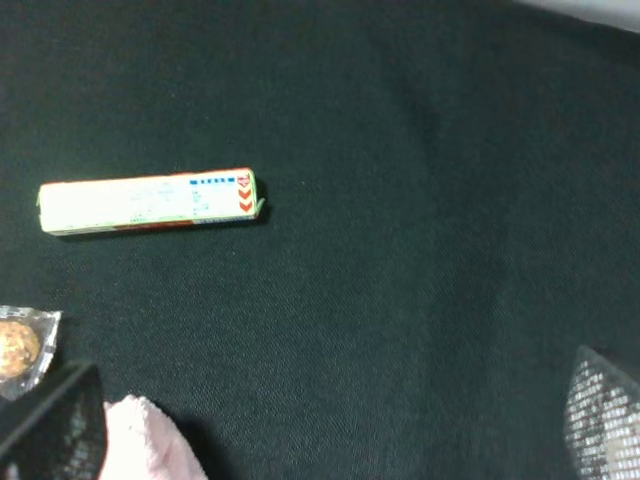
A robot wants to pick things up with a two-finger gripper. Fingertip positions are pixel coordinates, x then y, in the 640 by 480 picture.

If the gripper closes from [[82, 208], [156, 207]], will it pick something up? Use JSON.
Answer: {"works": false, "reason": "too_narrow"}

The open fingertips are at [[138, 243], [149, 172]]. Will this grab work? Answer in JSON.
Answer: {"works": true}

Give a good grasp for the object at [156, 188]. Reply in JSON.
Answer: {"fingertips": [[150, 167], [154, 245]]}

